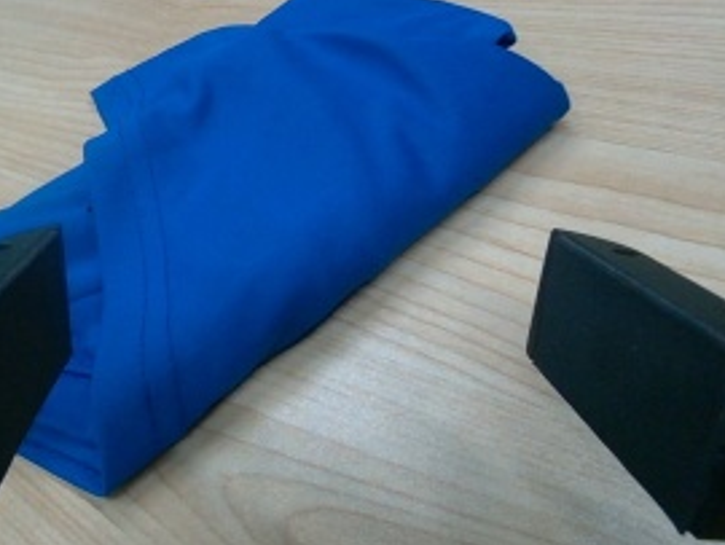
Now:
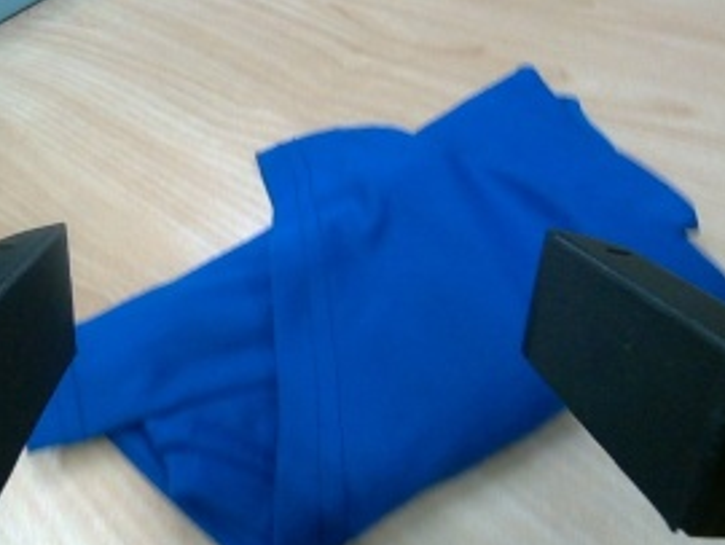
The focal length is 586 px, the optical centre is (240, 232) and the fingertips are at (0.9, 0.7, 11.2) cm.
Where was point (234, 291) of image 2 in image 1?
[63, 207]
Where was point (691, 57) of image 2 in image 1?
out of view
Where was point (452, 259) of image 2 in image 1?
[289, 119]
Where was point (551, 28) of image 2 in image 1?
out of view
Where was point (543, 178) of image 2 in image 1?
[371, 37]
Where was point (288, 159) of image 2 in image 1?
[123, 84]
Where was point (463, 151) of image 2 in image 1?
[300, 29]
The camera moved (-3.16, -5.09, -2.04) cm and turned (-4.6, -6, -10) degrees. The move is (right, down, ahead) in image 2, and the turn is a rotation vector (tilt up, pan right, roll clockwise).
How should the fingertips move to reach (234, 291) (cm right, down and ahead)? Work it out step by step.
Match in image 1: (63, 207)
Lens distortion: small
Corrected for the turn = (63, 207) rotated by (4.6, 6, 10) degrees = (138, 136)
Parallax in y = 136 - 291 = -155 px
Pixels from centre = 136 - 232 = -96 px
Depth = (focal length * move down - pixels from centre * move ahead) / parallax = (586 * (-5.09) - (-96) * (-2.04)) / (-155) = (-2982.74 - 195.84) / (-155) = -3178.58 / (-155) = 20.5 cm
Right of the camera = (x - centre x) * depth / focal length = (234 - 240) * 20.5 / 586 = -0.2 cm
Down from the camera = (y - centre y) * depth / focal length = (291 - 232) * 20.5 / 586 = 2.1 cm
From the fingertips = (right, down, depth) - fingertips = (-0.2, 2.1, 20.5) - (0.9, 0.7, 11.2) = (-1.1, 1.4, 9.3) cm
Would the fingertips close on that exact spot? no
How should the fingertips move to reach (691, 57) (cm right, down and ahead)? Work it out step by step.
Match in image 1: out of view, so can't triangulate
Depth by eye ~ 25.8 cm
Right of the camera ~ 20.1 cm
Down from the camera ~ -7.8 cm
From the fingertips = (right, down, depth) - fingertips = (20.1, -7.8, 25.8) - (0.9, 0.7, 11.2) = (19.2, -8.5, 14.6) cm
Would the fingertips close on that exact spot? no
